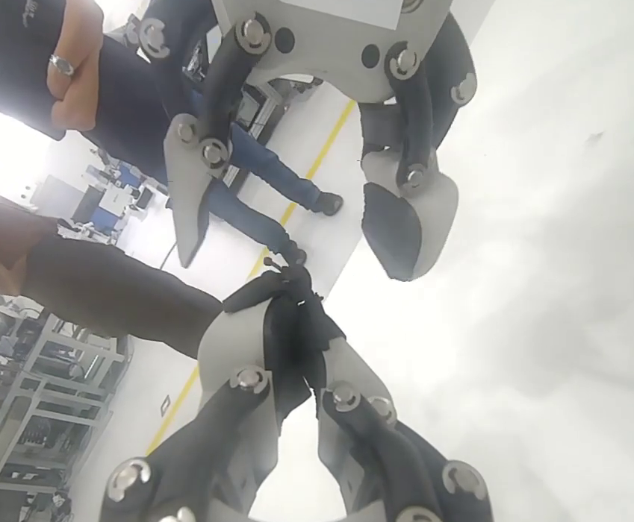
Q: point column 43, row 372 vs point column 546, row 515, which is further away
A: Point column 43, row 372
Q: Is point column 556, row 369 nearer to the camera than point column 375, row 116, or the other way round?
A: Point column 375, row 116
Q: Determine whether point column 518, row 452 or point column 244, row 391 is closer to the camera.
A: Point column 244, row 391
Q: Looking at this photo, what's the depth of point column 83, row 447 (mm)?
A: 2998 millimetres
